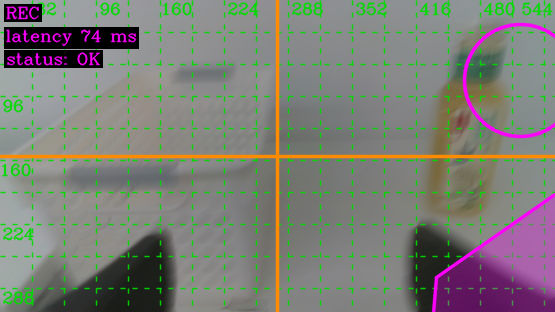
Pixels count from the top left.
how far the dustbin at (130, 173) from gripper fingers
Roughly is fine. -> It's 16cm.
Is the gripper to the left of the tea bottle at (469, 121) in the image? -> yes
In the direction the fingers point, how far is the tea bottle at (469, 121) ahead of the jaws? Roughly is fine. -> Approx. 27cm.
